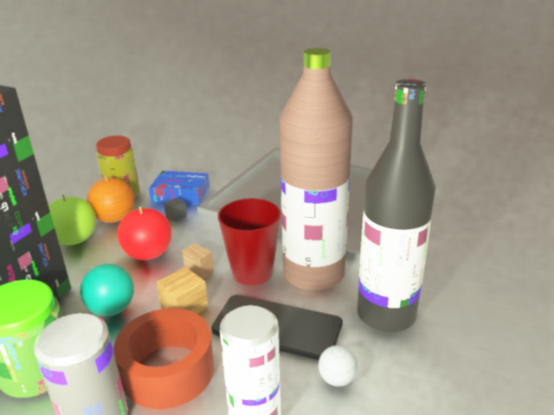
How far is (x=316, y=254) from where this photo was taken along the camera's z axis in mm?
712

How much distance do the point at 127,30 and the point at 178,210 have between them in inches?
54.18

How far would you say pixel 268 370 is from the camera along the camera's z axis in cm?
50.5

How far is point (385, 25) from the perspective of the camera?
201.2 centimetres

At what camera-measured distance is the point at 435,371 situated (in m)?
0.618

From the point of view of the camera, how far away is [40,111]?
1346 mm

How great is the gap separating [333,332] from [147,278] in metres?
0.279

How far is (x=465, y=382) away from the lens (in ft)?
1.981

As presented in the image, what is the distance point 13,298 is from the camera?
0.581 metres

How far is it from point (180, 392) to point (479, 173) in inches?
27.54

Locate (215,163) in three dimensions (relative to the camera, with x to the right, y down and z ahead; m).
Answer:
(-0.122, -0.086, 1.077)

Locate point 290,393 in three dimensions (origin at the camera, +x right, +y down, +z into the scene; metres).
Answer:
(0.015, 0.203, 0.596)

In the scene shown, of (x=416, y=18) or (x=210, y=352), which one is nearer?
(x=210, y=352)

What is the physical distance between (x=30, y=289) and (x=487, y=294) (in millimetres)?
563

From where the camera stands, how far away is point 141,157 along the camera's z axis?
1.108 meters

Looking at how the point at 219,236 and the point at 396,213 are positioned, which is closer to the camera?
the point at 396,213

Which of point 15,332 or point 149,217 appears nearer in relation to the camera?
point 15,332

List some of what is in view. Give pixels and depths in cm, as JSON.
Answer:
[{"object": "bottle", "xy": [396, 220], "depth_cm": 58.9}, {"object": "can", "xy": [80, 367], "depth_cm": 49.0}]
